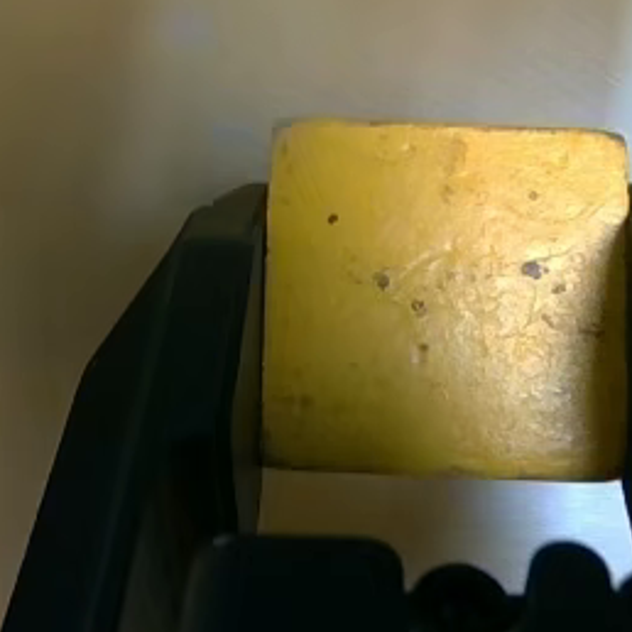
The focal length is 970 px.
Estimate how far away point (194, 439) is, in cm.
7.7
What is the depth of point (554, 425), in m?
0.102
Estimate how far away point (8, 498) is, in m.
0.135
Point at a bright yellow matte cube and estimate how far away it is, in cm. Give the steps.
Location: (444, 258)
Opposite edges: (441, 472), (452, 127)
Span in the image = √((452 - 441)² + (472 - 127)²) = 345 px
Actual span ≈ 3.7 cm
Distance from the camera = focal length × actual span / span in the image = 970 × 3.7 / 345 = 10.4 cm
